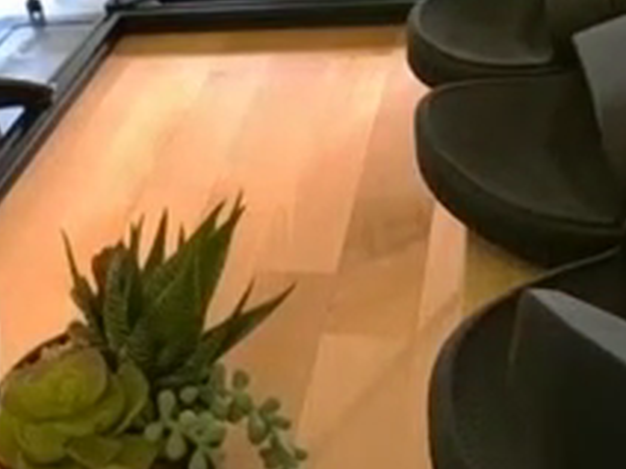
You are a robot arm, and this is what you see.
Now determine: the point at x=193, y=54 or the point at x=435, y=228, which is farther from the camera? The point at x=193, y=54.
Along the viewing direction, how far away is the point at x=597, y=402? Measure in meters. ~0.092 m.
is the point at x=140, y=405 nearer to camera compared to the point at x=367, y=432 Yes.
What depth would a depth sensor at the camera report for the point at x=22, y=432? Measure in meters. ~0.364 m.
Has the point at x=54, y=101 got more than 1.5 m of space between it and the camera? No.
